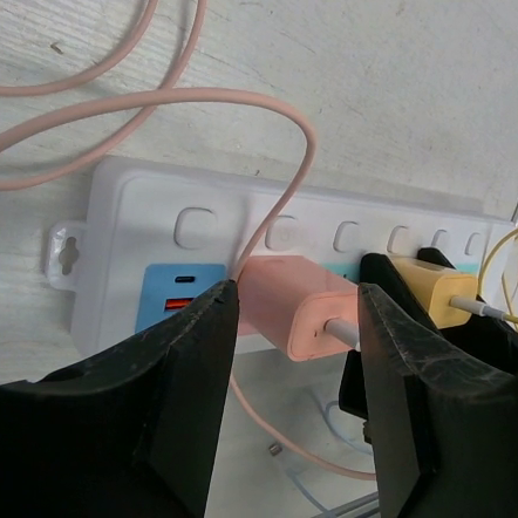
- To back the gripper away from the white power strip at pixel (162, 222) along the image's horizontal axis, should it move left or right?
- Right
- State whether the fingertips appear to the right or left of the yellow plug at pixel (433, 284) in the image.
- Left
